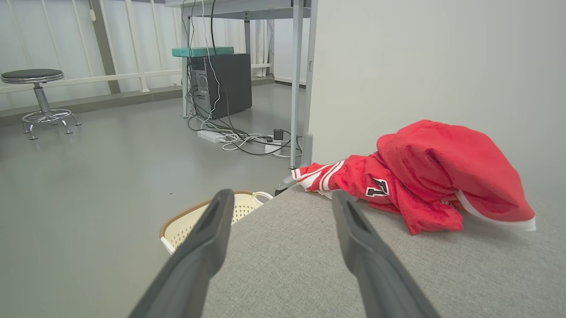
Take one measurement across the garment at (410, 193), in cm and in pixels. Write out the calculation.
True size ≈ 14.0 cm
Edge pixels: (408, 125), (412, 234)
Size in pixels = √((412 − 408)² + (234 − 125)²) = 109 px
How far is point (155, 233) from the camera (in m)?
0.89
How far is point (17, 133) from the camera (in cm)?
189.4
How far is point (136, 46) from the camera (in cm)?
227.8
